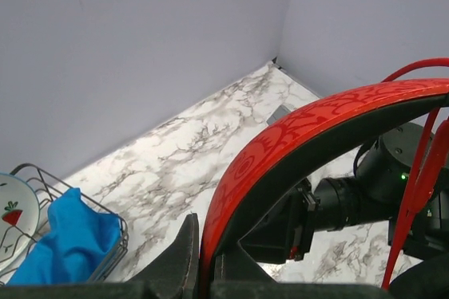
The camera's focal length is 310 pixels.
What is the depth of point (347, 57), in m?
0.79
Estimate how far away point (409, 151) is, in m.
0.28
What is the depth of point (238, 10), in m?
0.71
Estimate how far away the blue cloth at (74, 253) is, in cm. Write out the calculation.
Real span ≈ 9.4 cm
Edge pixels: (43, 237), (97, 266)
Span in pixels = √((97 − 43)² + (266 − 237)²) = 61 px
Depth = focal length × real span / span in pixels = 310 × 9.4 / 61 = 47.8 cm
